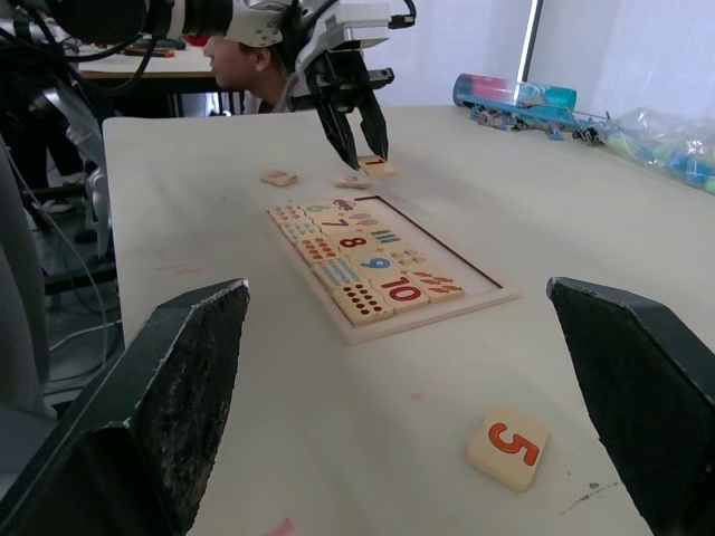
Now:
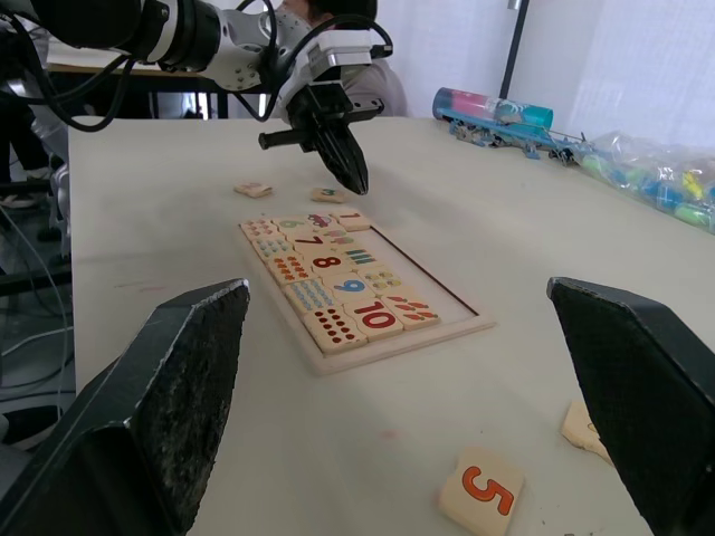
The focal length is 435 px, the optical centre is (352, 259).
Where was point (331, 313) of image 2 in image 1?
[358, 288]
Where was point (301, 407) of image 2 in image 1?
[333, 371]
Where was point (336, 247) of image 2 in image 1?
[362, 228]
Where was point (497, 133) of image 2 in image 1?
[519, 116]
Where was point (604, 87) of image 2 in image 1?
[630, 64]
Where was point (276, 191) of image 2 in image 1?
[301, 179]
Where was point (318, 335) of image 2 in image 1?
[347, 308]
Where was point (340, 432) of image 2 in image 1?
[371, 394]
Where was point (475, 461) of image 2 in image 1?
[501, 419]
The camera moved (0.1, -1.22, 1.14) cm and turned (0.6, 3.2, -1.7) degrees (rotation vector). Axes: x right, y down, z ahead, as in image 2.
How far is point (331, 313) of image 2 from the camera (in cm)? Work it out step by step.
Match in image 1: (358, 288)
Lens distortion: small
With the camera's turn undone = (358, 288) rotated by (-0.6, -3.2, 1.7) degrees = (333, 292)
Disparity in y = 292 - 313 = -21 px
Pixels from centre = 292 - 259 = 33 px
Depth = (focal length × move down - pixels from centre × move ahead) / disparity = (435 × (-1.22) - 33 × 1.14) / (-21) = (-530.7 - 37.62) / (-21) = -568.32 / (-21) = 27.1 cm
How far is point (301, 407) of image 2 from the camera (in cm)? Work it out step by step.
Match in image 1: (333, 371)
Lens distortion: small
With the camera's turn undone = (333, 371) rotated by (-0.6, -3.2, 1.7) degrees = (305, 375)
Disparity in y = 375 - 407 = -32 px
Pixels from centre = 375 - 259 = 116 px
Depth = (focal length × move down - pixels from centre × move ahead) / disparity = (435 × (-1.22) - 116 × 1.14) / (-32) = (-530.7 - 132.24) / (-32) = -662.94 / (-32) = 20.7 cm
